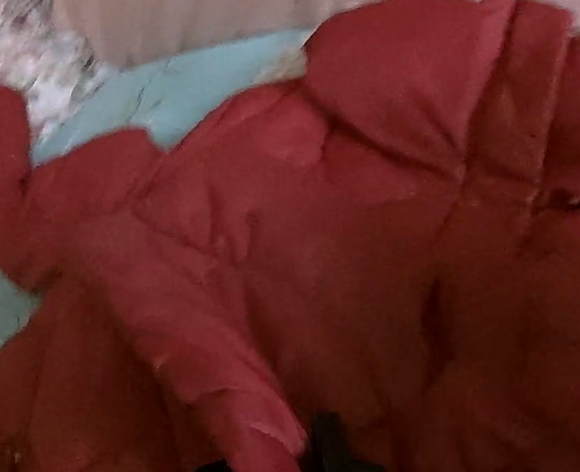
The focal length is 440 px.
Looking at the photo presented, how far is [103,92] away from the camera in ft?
1.753

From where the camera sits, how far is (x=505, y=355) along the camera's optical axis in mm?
157

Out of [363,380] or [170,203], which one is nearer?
[363,380]

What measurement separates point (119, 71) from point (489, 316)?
0.571m

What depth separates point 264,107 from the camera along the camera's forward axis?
29.3 cm

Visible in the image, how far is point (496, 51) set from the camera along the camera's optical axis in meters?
0.213

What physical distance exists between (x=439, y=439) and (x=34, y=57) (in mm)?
680

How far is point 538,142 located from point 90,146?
0.353 m

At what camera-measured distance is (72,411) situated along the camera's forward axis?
0.188 metres

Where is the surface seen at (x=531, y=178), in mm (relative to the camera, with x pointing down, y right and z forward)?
(-34, 123, 201)

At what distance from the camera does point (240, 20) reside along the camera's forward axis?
40.5 cm

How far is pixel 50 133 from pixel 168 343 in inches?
20.86

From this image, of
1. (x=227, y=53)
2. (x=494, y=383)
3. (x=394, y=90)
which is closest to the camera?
(x=494, y=383)

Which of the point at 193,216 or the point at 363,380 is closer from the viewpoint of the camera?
the point at 363,380

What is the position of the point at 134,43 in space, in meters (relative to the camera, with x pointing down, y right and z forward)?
(-0.257, -0.196, 0.508)

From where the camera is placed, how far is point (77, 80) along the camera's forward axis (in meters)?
0.571

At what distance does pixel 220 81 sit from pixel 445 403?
1.133 feet

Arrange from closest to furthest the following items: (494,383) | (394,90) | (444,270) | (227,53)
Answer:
(494,383) < (444,270) < (394,90) < (227,53)

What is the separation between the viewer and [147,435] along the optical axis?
0.549ft

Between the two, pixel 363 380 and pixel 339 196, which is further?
pixel 339 196

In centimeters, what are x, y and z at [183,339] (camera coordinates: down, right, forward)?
(3.2, -3.4, 13.3)

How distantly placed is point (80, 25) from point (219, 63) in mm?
289

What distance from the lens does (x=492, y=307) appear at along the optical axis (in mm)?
173
